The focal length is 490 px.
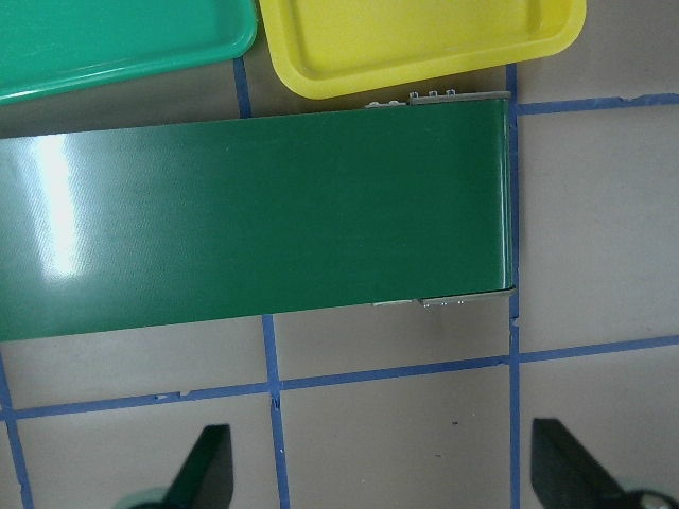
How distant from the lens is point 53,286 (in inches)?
14.54

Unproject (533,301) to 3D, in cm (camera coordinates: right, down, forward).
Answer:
(18.6, 4.6, 48.1)

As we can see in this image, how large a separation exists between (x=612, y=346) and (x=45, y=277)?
0.518 meters

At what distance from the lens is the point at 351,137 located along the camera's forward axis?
0.369 m

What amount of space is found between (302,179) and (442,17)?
0.635ft

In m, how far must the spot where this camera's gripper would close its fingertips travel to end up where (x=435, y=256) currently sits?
0.245

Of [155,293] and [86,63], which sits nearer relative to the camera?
[155,293]

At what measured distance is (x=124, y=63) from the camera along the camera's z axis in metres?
0.397

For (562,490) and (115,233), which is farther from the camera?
(115,233)

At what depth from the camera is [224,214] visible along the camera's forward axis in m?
0.371

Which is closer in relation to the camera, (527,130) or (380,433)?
(527,130)

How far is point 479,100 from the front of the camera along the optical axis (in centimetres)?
37.1

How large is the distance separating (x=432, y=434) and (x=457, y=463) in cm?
4.5

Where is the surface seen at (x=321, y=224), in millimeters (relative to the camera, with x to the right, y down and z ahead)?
(-15, -23, 378)

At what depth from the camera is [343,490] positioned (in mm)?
501

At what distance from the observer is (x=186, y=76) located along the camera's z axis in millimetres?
414

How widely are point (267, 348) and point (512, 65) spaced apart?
1.113ft

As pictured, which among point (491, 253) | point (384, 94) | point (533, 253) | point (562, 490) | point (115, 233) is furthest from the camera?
point (533, 253)

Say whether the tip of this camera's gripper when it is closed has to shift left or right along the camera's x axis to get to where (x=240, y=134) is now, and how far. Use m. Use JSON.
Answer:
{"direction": "left", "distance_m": 0.086}

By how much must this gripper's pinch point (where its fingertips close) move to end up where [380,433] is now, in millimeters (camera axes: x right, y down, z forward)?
(27, 121, 332)

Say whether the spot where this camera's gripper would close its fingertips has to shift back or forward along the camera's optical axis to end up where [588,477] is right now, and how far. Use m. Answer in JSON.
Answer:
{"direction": "back", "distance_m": 0.048}

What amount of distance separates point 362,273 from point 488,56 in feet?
0.677

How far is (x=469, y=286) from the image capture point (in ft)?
1.300

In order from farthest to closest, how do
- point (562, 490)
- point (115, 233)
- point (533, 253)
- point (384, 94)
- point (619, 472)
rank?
point (619, 472), point (533, 253), point (384, 94), point (115, 233), point (562, 490)

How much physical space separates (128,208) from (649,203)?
46.6 cm

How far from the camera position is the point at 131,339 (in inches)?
17.80

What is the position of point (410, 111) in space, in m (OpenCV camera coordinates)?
(0.051, -0.107, 0.368)
